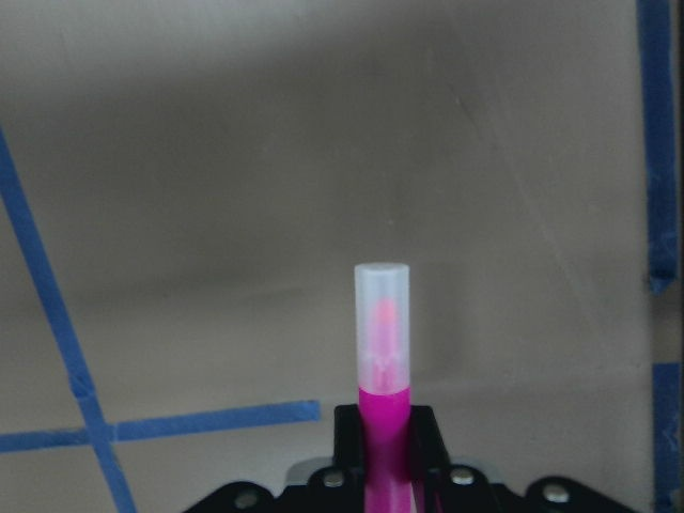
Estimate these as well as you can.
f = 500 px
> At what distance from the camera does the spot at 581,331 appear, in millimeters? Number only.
193
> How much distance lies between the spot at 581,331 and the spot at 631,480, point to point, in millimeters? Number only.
73
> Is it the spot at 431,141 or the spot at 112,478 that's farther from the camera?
spot at 112,478
